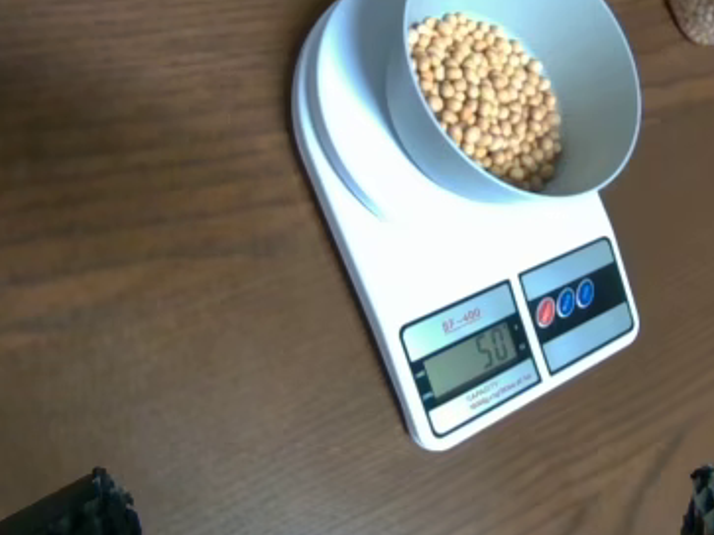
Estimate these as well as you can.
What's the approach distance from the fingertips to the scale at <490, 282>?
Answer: In the gripper's forward direction, the gap from the tips to the scale at <490, 282> measures 0.216 meters.
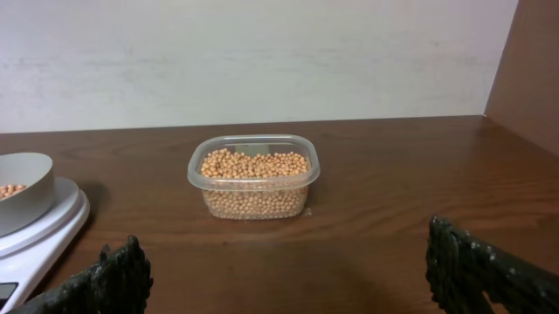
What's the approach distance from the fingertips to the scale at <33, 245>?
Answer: In the gripper's forward direction, the gap from the tips to the scale at <33, 245> measures 0.163 meters.
